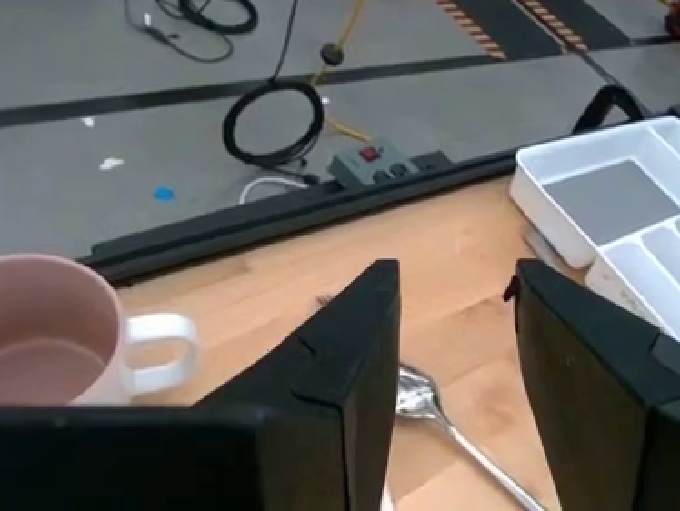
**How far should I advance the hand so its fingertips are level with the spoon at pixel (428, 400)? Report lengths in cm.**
approx. 23.3 cm

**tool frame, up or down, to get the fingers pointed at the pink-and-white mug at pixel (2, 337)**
down

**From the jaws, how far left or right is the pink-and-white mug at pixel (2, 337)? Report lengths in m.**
0.231 m left

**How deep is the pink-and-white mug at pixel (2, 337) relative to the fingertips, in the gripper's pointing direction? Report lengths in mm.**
approx. 175 mm

